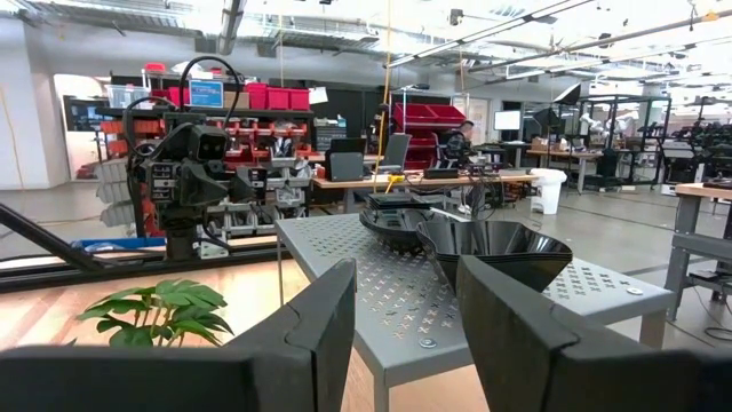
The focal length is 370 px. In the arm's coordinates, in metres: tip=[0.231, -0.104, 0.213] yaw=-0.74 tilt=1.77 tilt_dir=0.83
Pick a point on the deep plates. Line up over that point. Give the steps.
Deep plates: pixel (492, 246)
Where the gripper would land: below the picture
Offset right in the picture ≈ 0.088 m
Offset up in the picture ≈ 0.184 m
Picture right, in the arm's axes = (cos(yaw), sin(yaw)) = (cos(-0.74), sin(-0.74)) = (0.738, -0.674)
Picture up, in the arm's axes = (-sin(yaw), cos(yaw)) = (0.674, 0.738)
Move = offset right × picture right + offset up × picture up = 0.088 × (0.738, -0.674) + 0.184 × (0.674, 0.738) = (0.189, 0.076) m
Goal = tip + move = (0.231, -0.104) + (0.189, 0.076) = (0.420, -0.028) m
Distance to move = √(0.189² + 0.076²) = 0.204 m
Lined up already (within 0.02 m)? 0.204 ≥ 0.02, so no
